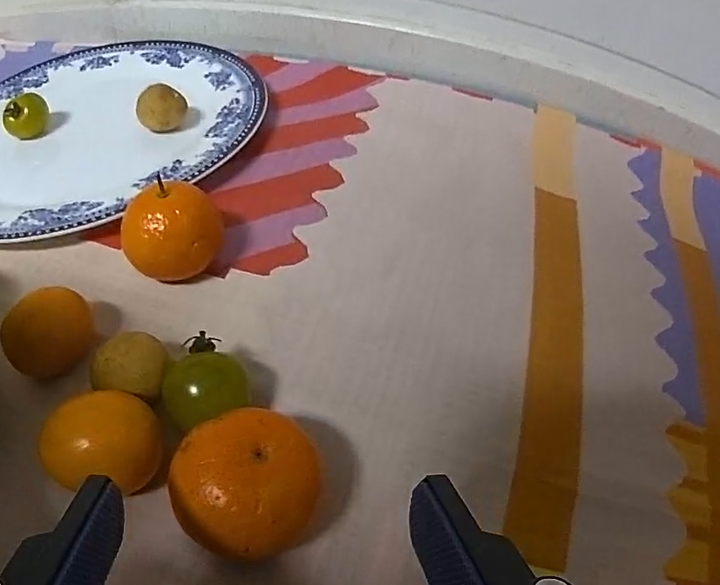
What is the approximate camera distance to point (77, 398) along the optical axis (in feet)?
0.456

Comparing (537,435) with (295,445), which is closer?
(295,445)

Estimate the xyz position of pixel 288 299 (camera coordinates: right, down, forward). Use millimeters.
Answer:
(-27, 3, 207)

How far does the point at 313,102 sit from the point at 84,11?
21.1 centimetres

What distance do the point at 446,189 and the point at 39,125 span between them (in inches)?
9.31

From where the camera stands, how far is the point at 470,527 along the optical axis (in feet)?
0.305

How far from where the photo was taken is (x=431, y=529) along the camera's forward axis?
10.1 cm

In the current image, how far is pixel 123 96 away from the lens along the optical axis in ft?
1.004

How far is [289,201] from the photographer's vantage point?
0.247 meters

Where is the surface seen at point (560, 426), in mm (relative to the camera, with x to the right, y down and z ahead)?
(74, 46, 181)

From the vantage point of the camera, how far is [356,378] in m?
0.186

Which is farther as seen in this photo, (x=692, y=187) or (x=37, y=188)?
(x=692, y=187)

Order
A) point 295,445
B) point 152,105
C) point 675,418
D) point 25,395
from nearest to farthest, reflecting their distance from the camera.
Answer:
point 295,445
point 25,395
point 675,418
point 152,105

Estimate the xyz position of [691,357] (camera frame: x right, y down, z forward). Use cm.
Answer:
(15.3, 2.6, 21.1)

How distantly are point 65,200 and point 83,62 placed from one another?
171 mm

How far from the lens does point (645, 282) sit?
238 mm

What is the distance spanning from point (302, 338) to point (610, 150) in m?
0.237

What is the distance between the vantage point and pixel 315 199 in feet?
0.819

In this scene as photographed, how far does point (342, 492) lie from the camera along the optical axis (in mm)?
157

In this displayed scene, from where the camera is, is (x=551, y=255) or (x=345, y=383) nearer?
(x=345, y=383)

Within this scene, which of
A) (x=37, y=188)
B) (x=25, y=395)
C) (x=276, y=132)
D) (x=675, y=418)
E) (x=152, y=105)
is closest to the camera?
(x=25, y=395)

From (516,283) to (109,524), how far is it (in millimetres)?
185

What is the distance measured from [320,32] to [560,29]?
154 mm
